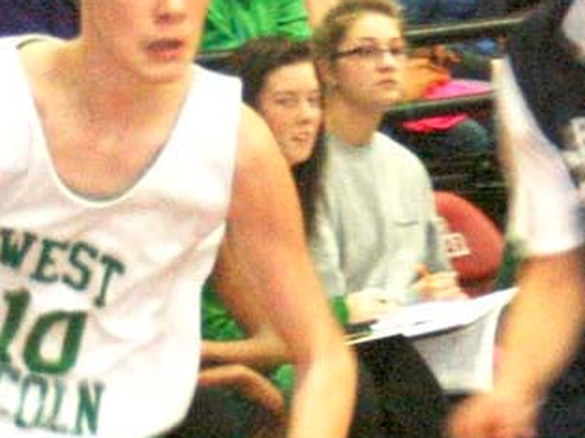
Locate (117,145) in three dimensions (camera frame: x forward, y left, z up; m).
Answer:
(5.65, 0.23, 0.10)

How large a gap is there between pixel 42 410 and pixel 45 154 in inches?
14.4

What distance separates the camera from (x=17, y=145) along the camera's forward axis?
5.55 m

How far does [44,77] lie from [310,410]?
0.56 meters

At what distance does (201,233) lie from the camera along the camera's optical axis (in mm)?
5772

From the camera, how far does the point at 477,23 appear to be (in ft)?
38.1

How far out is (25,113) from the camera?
5.57 meters

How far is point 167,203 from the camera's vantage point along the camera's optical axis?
5.70 meters

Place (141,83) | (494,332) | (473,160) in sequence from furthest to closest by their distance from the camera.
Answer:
(473,160)
(494,332)
(141,83)

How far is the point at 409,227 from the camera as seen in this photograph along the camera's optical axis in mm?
9856

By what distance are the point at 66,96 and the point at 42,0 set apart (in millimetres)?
5264

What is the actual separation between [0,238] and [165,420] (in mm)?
389

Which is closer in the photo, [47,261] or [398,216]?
[47,261]

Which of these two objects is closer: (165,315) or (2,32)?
(165,315)

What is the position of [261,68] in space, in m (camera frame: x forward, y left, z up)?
(9.47, 0.07, 0.33)

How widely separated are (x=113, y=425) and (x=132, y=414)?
0.04 meters

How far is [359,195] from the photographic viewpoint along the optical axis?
9784mm

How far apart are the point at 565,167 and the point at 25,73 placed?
2.55 ft

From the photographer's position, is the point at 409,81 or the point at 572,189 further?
the point at 409,81

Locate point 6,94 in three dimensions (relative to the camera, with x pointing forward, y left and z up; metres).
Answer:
(5.57, 0.37, 0.16)

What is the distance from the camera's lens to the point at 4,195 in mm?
5610

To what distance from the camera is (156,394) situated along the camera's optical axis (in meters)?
5.85

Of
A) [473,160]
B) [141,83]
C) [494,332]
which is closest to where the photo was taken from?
[141,83]
